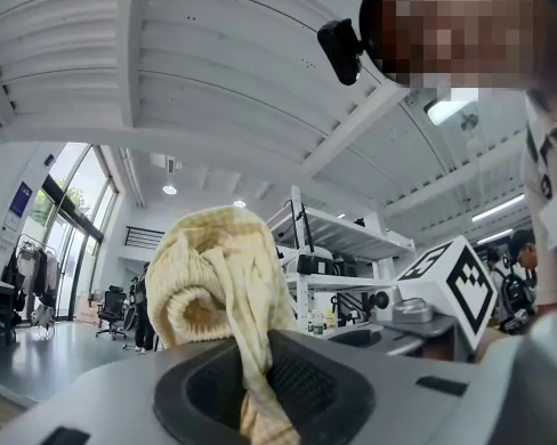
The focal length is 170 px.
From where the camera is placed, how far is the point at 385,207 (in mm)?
3090

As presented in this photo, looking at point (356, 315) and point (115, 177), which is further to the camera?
point (115, 177)

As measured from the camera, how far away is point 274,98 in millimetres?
1408

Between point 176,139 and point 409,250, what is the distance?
285.5cm

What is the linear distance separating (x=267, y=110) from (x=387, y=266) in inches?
99.88

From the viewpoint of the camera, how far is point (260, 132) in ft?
5.70

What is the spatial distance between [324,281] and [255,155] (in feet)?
4.77

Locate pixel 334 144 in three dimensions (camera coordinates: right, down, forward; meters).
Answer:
(0.584, -0.802, 1.698)

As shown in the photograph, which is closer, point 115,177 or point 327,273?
point 327,273

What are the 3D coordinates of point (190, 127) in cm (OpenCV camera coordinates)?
(-87.4, -101.1, 153.6)

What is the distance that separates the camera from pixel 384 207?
310.4cm

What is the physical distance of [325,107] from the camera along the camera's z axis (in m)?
1.50

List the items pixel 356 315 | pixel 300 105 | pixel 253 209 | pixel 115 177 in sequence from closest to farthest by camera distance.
pixel 300 105 < pixel 356 315 < pixel 115 177 < pixel 253 209

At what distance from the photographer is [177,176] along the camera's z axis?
19.942ft

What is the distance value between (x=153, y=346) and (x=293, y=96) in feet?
13.30

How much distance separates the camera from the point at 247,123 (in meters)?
1.62

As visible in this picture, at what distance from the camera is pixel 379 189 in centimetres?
264.8

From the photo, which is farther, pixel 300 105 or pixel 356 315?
pixel 356 315

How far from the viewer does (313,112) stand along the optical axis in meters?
1.54

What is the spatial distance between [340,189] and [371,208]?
30.37 inches

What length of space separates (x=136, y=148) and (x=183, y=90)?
2.473ft

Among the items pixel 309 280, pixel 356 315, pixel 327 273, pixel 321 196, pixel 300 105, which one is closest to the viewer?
pixel 309 280

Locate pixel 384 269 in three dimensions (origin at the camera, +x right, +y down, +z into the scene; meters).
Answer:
(1.582, 0.662, 2.333)
